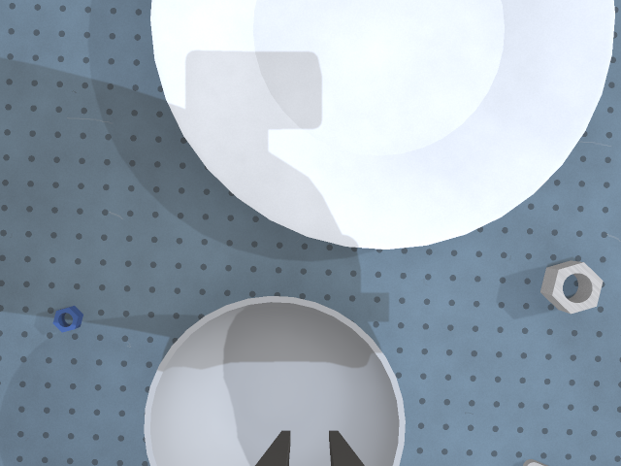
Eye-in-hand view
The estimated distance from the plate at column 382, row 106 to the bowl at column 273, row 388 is 17.4 cm.
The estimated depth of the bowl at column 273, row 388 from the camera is 27.0 cm.
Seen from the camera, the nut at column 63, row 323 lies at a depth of 27.0 cm.
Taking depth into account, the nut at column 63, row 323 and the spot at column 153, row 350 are 5.3 cm apart.
